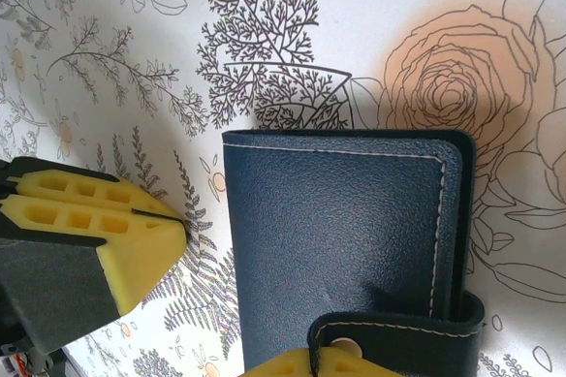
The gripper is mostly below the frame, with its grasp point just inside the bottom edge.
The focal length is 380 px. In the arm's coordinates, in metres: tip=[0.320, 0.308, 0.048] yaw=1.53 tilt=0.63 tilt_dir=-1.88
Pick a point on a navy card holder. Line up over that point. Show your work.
Navy card holder: pixel (335, 243)
Spot straight below the gripper: (375, 309)
Error right in the picture ~ -0.003 m
Error up in the picture ~ 0.027 m
Picture right, in the arm's axes = (cos(yaw), sin(yaw)) = (cos(1.53), sin(1.53)) = (0.041, 0.999)
Picture up, in the arm's axes = (-sin(yaw), cos(yaw)) = (-0.999, 0.041)
Move = error right * picture right + error up * picture up = -0.003 * (0.041, 0.999) + 0.027 * (-0.999, 0.041) = (-0.027, -0.002) m
Goal = tip + move = (0.320, 0.308) + (-0.027, -0.002) = (0.293, 0.306) m
Length of the move = sqrt((-0.027)**2 + (-0.002)**2) = 0.027 m
Lined up before moving (within 0.02 m)? 0.027 >= 0.02, so no
